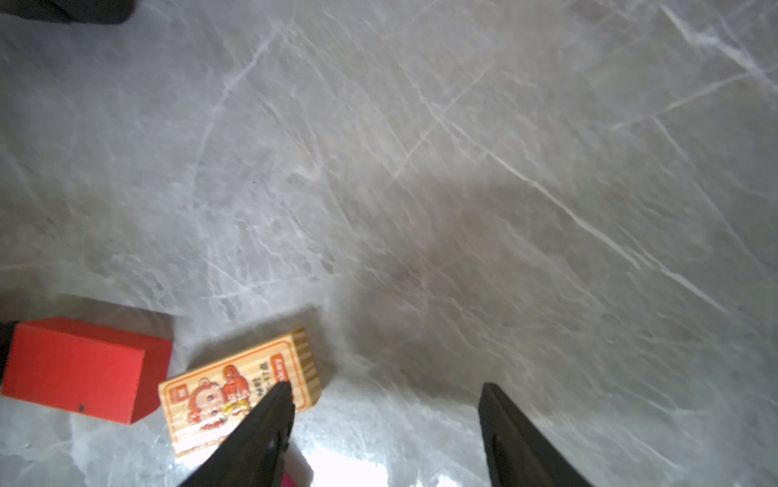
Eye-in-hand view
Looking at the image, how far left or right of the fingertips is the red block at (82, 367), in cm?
13 to the left
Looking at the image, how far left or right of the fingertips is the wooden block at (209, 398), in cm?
7 to the left
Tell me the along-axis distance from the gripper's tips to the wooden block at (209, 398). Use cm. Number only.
1
